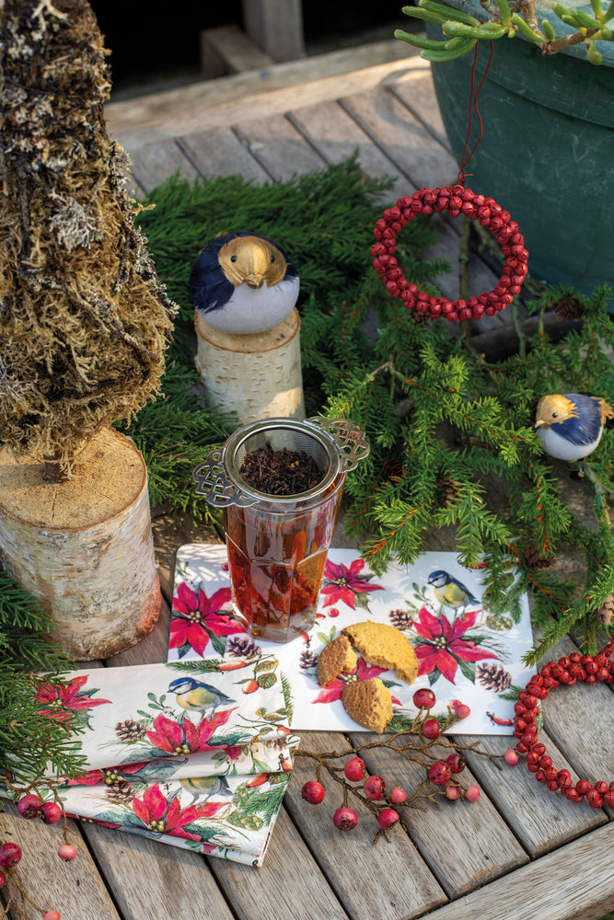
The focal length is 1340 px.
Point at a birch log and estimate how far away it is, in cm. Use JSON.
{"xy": [252, 371], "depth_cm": 94.8}
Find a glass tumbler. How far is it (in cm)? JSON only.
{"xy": [281, 522], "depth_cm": 82.7}
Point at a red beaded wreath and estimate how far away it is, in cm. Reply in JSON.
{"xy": [456, 207], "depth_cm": 88.6}
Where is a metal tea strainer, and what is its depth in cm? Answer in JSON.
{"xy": [280, 434], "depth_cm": 86.6}
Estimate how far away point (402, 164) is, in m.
1.274
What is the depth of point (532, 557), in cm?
92.8
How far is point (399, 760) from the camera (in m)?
0.842
